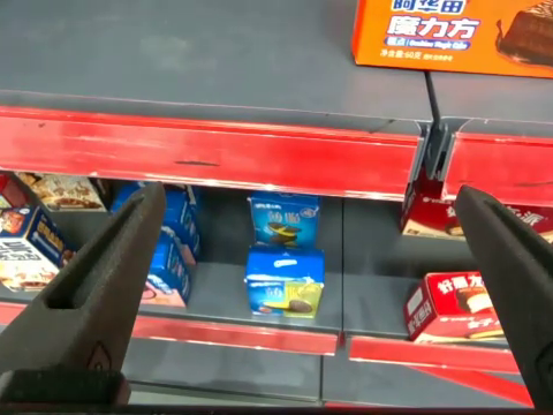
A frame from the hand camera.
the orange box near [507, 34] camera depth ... 20.2 cm
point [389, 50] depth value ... 21.8 cm
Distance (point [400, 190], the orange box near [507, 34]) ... 10.3 cm
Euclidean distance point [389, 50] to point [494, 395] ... 84.2 cm
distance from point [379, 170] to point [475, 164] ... 5.3 cm
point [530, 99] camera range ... 20.7 cm
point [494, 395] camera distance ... 77.7 cm
